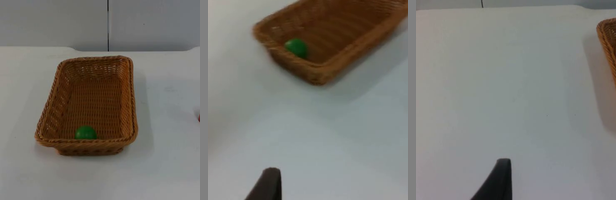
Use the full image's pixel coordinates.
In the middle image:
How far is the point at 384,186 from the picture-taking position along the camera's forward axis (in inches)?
16.35

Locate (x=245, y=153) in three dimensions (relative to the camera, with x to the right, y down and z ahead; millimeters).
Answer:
(-94, 79, 454)

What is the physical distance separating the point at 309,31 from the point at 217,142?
0.30 metres

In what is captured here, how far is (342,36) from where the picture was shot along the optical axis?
62.5 centimetres

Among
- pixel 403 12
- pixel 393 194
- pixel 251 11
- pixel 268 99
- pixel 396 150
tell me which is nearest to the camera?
pixel 393 194

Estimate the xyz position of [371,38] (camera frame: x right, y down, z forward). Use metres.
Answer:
(0.109, -0.107, 0.543)

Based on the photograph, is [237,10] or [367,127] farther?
[237,10]

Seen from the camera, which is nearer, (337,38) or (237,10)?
(337,38)

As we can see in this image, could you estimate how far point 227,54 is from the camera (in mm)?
614

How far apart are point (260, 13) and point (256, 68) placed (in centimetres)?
18.8

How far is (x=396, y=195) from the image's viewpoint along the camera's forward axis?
40.7 cm

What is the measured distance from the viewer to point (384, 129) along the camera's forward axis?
18.88 inches

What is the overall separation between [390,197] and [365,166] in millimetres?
53

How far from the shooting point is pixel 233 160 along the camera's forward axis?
0.45 m

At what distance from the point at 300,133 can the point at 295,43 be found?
0.563ft

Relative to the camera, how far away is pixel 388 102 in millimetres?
517

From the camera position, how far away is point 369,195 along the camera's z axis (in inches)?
16.03
